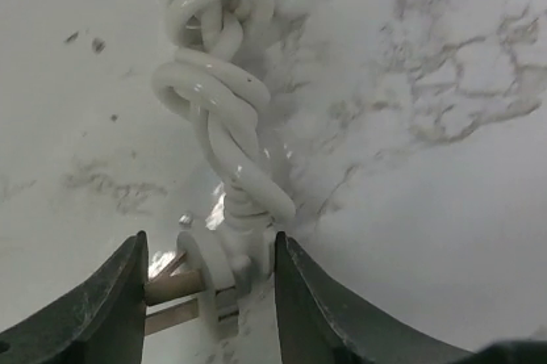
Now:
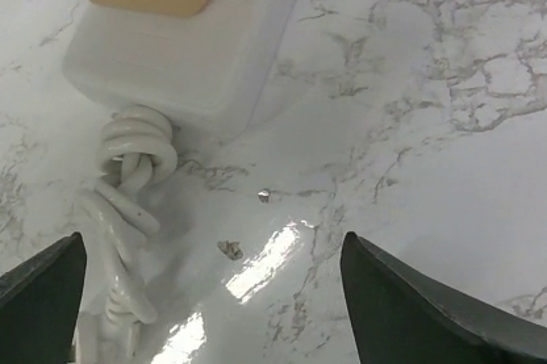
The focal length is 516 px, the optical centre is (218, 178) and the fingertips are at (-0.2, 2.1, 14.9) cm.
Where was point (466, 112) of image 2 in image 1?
[430, 117]
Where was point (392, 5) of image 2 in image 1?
out of view
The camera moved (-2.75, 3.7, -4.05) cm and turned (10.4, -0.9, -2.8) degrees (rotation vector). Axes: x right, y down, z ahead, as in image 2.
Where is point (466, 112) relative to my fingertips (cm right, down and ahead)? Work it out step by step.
Match in image 1: (430, 117)
Lens distortion: small
Corrected for the turn = (430, 117) rotated by (-10.4, 0.9, 2.8) degrees = (439, 222)
Shift in y = 222 - 112 = 110 px
Pixels from centre = 222 - 178 = 44 px
Depth = (focal length × move down - pixels from centre × move ahead) / shift = (516 × 3.7 - 44 × (-4.05)) / 110 = (1909.2 - (-178.2)) / 110 = 2087.4 / 110 = 19.0 cm
Right of the camera = (x - centre x) × depth / focal length = (466 - 218) × 19.0 / 516 = 9.1 cm
Down from the camera = (y - centre y) × depth / focal length = (112 - 178) × 19.0 / 516 = -2.4 cm
From the fingertips = (right, down, depth) - fingertips = (9.1, -2.4, 19.0) - (-0.2, 2.1, 14.9) = (9.3, -4.5, 4.1) cm
If I closed now, would that point be between the fingertips? no
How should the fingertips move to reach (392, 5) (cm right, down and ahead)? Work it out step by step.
Match in image 1: out of view, so can't triangulate
Estimated depth ≈ 20.9 cm
Right of the camera = (x - centre x) × depth / focal length = (392 - 218) × 20.9 / 516 = 7.0 cm
Down from the camera = (y - centre y) × depth / focal length = (5 - 178) × 20.9 / 516 = -7.0 cm
From the fingertips = (right, down, depth) - fingertips = (7.0, -7.0, 20.9) - (-0.2, 2.1, 14.9) = (7.2, -9.1, 6.0) cm
If I closed now, would that point be between the fingertips? no
